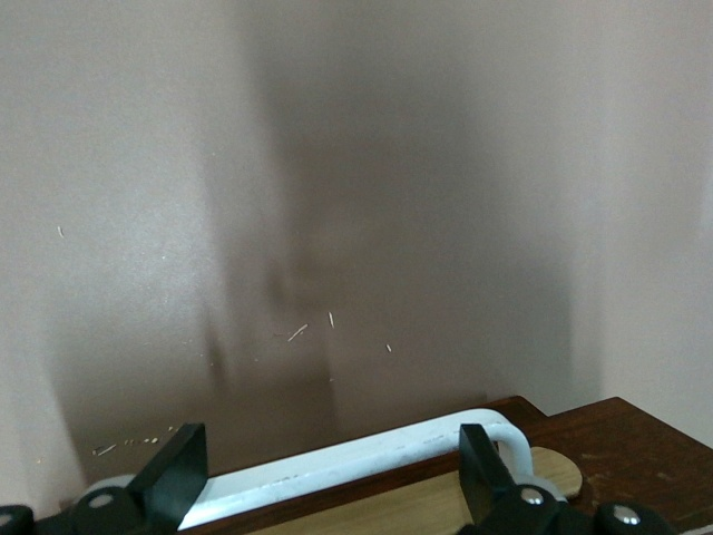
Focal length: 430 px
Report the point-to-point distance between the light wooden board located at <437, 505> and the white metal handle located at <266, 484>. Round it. 0.07 meters
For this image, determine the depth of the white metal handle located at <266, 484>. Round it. 0.16 meters
